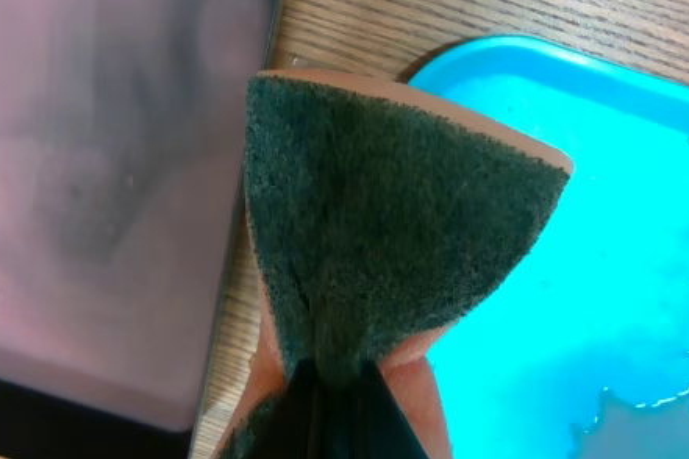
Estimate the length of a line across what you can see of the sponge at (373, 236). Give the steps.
Physical size ~ 5.1 cm
Opposite edges: (247, 205), (509, 271)
Size in pixels = sqrt((509 - 247)**2 + (271 - 205)**2) = 270 px
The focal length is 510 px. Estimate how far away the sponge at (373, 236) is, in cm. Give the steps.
Depth = focal length * physical size / size in pixels = 510 * 5.1 / 270 = 9.6 cm
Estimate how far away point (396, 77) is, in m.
0.223
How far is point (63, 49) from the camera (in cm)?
23.7
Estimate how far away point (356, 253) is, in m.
0.089
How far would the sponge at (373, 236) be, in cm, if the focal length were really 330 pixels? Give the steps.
Depth = focal length * physical size / size in pixels = 330 * 5.1 / 270 = 6.2 cm
